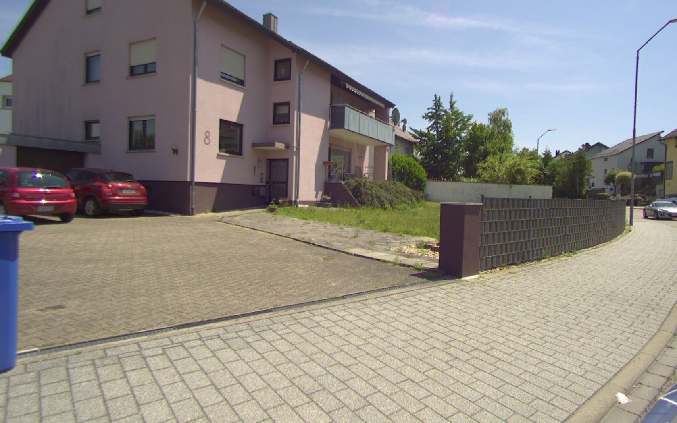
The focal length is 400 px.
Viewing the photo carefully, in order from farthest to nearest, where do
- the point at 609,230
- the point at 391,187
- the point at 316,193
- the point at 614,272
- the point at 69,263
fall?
the point at 391,187
the point at 316,193
the point at 609,230
the point at 614,272
the point at 69,263

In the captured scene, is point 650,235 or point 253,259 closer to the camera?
point 253,259

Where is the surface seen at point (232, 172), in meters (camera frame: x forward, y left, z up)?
(16.59, 4.37, 1.57)

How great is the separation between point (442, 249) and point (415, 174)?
2597cm

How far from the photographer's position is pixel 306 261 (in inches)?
285

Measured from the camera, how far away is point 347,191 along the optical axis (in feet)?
63.9

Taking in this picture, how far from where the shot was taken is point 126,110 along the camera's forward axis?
53.3 feet

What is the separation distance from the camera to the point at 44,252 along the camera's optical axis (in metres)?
7.12

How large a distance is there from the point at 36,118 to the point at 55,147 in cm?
566

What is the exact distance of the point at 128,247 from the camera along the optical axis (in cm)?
787

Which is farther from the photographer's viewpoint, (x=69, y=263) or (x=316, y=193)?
(x=316, y=193)

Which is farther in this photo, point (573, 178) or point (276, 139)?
point (573, 178)

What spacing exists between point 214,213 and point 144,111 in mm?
4755

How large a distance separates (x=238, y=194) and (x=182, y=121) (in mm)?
3720

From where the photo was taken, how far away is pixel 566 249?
9.12 metres

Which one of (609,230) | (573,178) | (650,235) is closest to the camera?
(609,230)

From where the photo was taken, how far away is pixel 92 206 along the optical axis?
12.9 metres

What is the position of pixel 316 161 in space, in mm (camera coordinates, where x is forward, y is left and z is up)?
(19298, 1025, 2336)

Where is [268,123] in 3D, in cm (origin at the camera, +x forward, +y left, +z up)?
(1827, 316, 384)

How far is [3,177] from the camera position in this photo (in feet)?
35.3

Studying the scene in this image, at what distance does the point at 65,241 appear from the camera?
829 centimetres

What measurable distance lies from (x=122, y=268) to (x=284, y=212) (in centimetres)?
967

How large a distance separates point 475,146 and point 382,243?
31.8 metres
